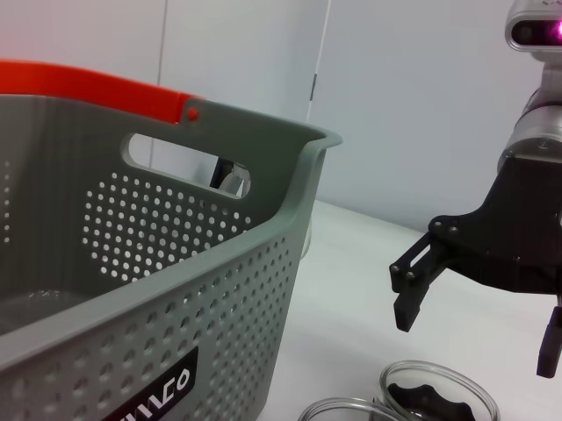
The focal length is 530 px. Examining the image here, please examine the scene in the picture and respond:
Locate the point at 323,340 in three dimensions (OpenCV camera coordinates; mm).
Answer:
(43, 113, 477)

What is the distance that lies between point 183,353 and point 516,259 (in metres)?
0.211

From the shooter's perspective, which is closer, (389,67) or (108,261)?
(108,261)

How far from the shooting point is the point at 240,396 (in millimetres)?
293

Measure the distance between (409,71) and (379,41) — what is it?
67mm

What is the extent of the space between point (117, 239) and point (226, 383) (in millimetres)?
204

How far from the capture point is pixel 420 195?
87.6cm

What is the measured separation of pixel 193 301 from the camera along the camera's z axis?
206 millimetres

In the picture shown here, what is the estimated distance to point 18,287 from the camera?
0.427 meters

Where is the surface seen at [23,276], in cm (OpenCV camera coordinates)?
(-20.0, 5.0, 42.9)

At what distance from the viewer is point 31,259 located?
430 mm

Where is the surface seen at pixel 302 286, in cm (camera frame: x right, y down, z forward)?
(2.9, 7.9, 58.0)

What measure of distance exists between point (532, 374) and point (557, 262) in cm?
22.1

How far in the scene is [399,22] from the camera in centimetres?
82.6

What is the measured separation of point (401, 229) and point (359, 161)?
0.136m

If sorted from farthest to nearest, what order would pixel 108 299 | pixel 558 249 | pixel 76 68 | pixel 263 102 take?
pixel 263 102 > pixel 76 68 > pixel 558 249 > pixel 108 299

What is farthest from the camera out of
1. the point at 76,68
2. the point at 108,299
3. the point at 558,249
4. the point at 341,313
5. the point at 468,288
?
the point at 468,288

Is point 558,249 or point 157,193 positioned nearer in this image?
point 558,249

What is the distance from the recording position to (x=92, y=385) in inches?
6.52

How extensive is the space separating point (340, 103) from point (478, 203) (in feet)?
0.895

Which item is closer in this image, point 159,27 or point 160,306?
point 160,306

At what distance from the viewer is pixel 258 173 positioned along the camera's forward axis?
36.7 cm

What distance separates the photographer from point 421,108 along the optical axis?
2.766 feet
